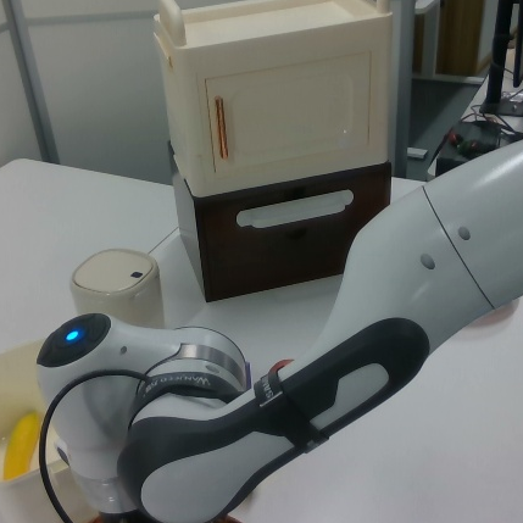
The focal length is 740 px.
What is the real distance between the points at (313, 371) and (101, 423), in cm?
20.5
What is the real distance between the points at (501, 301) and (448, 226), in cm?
7.3
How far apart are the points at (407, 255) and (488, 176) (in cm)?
8.0
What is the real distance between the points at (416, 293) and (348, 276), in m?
0.054
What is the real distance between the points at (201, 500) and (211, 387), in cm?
9.0
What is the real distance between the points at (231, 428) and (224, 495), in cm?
5.5
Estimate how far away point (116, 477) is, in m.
0.660
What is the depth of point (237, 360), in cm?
65.1
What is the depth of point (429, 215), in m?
0.539
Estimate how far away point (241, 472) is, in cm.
54.8
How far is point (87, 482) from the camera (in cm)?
66.9
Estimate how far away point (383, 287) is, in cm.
53.3
